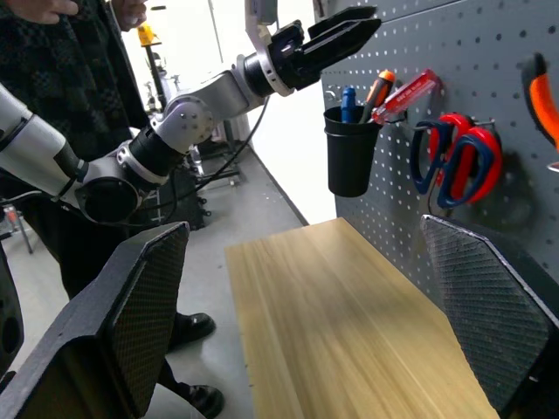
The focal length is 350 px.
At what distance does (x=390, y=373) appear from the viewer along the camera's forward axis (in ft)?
1.36

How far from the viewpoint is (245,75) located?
14.63 inches

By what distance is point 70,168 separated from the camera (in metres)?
0.38

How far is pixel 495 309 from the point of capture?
0.229ft

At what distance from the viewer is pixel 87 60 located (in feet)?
2.20

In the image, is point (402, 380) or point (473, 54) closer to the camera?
point (473, 54)

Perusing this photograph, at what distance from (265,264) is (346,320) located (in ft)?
0.76

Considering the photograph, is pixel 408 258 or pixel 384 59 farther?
pixel 408 258

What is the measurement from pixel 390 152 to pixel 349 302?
0.24 meters

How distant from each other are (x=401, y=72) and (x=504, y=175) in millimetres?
186

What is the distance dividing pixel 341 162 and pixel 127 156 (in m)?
0.28

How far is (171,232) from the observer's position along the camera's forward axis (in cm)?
8.9

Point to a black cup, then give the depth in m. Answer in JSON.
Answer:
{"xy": [348, 151], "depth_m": 0.465}

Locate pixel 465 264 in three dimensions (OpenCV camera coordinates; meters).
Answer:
(0.045, 0.013, 0.080)

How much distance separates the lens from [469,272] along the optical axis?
0.08 m

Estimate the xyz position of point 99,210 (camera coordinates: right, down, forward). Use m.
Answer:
(-0.208, 0.002, 0.403)

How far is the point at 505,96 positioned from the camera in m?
0.29

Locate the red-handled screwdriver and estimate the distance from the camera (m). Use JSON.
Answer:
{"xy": [408, 92], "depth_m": 0.383}
